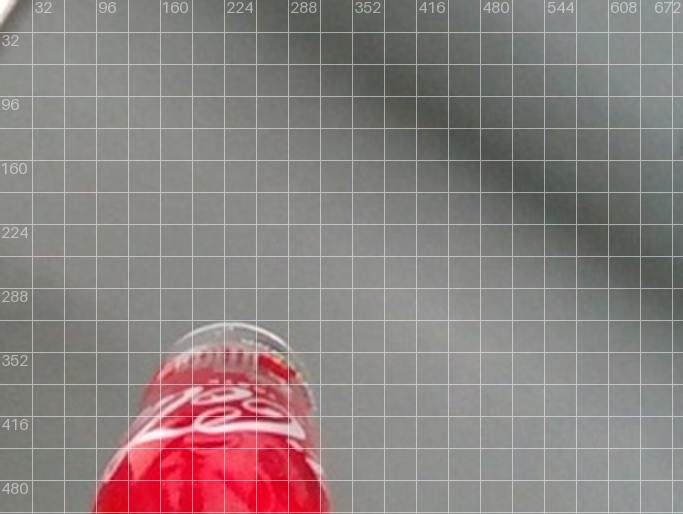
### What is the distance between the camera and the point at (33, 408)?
0.642 m

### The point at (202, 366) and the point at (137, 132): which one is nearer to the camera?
the point at (202, 366)

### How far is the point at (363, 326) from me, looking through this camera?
0.656 m

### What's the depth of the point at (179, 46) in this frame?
0.641 m

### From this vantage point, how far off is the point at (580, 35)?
0.660 m

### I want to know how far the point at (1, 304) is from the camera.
0.638 m

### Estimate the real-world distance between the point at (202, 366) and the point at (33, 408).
0.461 m

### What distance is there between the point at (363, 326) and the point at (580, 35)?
0.241 m

